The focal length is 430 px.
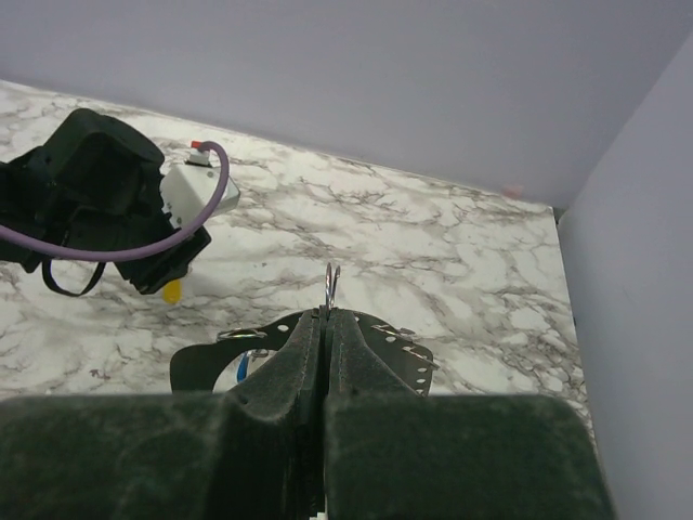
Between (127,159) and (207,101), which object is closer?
(127,159)

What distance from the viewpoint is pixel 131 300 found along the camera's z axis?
54.0 centimetres

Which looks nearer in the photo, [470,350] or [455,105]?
[470,350]

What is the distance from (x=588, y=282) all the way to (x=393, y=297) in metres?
0.317

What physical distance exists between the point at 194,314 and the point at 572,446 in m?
0.554

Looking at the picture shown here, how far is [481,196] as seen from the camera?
0.777m

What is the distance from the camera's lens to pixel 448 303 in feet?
1.989

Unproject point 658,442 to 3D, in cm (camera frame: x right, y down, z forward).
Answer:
(33.5, 19.4, 45.4)

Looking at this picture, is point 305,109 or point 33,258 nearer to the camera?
point 33,258

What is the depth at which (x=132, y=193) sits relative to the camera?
0.344 m

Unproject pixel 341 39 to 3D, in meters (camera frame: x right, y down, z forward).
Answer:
(-0.013, -0.343, 0.648)

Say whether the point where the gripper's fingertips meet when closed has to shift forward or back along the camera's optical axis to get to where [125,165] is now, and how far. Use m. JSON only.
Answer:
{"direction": "forward", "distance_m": 0.181}

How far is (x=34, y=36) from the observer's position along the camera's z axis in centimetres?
74.1

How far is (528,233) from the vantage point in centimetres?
73.0

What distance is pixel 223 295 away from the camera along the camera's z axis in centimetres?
56.3

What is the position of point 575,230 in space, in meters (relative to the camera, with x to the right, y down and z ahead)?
(0.397, -0.058, 0.742)

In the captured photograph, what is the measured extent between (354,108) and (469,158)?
223 millimetres

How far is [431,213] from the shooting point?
726 millimetres

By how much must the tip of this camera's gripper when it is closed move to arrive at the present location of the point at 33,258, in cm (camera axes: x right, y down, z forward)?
(-23.8, -2.3, 17.3)

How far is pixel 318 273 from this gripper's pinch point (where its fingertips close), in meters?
0.461

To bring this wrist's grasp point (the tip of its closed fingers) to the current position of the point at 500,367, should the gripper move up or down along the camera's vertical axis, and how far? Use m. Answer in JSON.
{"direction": "down", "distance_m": 0.117}

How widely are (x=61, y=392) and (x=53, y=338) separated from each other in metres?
0.073

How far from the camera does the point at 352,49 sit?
0.656m

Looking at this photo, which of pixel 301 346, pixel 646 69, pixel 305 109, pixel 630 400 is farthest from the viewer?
pixel 305 109

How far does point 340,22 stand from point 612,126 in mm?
455

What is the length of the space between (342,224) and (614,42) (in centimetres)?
46.0

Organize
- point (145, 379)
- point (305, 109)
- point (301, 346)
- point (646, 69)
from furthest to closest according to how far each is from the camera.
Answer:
point (305, 109) > point (646, 69) > point (145, 379) > point (301, 346)
